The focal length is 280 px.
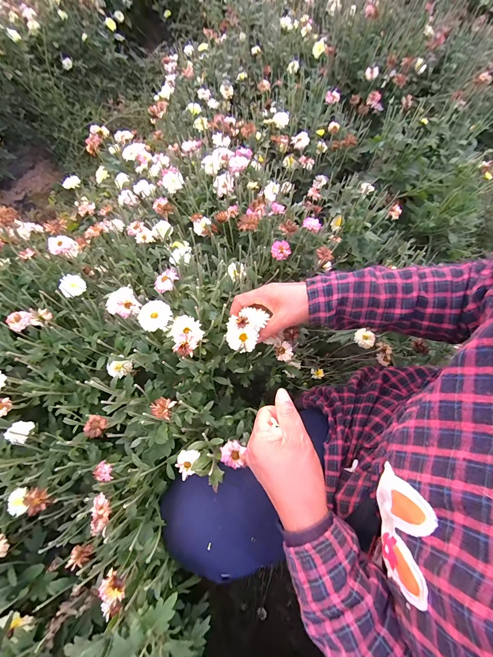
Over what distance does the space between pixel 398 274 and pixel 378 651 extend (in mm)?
351

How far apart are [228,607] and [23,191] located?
62.99 inches

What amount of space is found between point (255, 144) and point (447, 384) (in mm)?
741

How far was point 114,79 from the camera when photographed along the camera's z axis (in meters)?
1.237

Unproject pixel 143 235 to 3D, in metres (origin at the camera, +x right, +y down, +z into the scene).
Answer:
(-0.180, -0.162, 0.490)

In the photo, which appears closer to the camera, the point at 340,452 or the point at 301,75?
the point at 340,452

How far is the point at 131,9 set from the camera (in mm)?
1386

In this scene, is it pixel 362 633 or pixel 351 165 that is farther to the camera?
pixel 351 165

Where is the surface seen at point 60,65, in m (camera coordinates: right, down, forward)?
(-0.752, -1.061, 1.130)

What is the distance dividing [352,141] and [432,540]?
72.0 cm

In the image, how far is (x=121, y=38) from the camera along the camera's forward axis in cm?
119.4

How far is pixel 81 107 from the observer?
3.966 feet

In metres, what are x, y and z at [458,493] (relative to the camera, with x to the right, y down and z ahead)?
(0.132, 0.103, 0.175)

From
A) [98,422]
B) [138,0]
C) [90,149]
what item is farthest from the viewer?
[138,0]

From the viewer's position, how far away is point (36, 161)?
123.5 cm

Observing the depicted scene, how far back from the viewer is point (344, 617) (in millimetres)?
214

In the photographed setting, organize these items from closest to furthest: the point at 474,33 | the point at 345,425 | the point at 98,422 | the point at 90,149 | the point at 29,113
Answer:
1. the point at 98,422
2. the point at 345,425
3. the point at 90,149
4. the point at 474,33
5. the point at 29,113

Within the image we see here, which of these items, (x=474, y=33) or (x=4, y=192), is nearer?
(x=474, y=33)

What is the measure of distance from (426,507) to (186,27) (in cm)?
188.5

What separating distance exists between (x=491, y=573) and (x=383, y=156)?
2.541 feet

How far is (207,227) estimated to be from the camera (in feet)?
1.572

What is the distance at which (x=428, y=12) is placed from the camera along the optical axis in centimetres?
76.8

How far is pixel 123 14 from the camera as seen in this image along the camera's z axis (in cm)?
132.5
